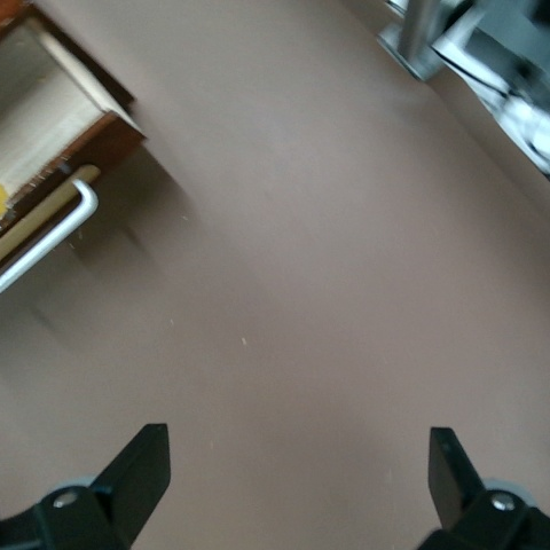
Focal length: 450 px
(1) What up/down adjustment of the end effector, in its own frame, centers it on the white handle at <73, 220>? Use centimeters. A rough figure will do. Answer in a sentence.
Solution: The gripper's vertical error to the white handle at <73, 220>, expressed in its own frame, is 8 centimeters up.
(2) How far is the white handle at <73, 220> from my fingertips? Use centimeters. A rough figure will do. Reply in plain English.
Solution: Straight-line range from the fingertips to the white handle at <73, 220>: 44 centimeters.
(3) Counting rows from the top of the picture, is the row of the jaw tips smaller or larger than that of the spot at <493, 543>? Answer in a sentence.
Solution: The row number is smaller for the jaw tips.
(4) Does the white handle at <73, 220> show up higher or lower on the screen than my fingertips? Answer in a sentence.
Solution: The white handle at <73, 220> is higher in the picture.
